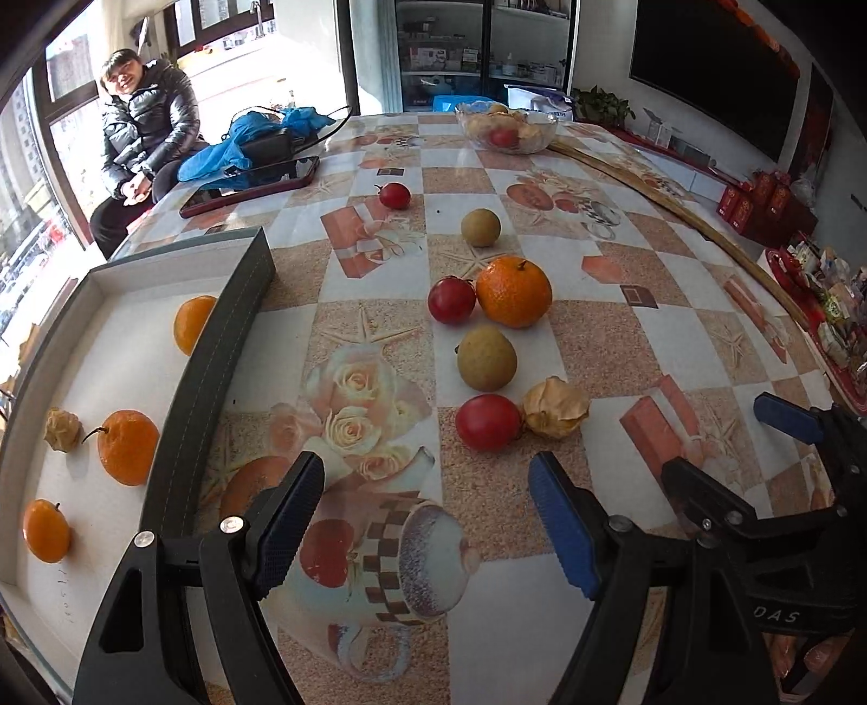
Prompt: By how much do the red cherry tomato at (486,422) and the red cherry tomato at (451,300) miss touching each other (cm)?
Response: Approx. 4.8 centimetres.

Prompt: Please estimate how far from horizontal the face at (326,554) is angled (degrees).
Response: Approx. 2°.

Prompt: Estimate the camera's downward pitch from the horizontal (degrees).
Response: Approx. 53°.

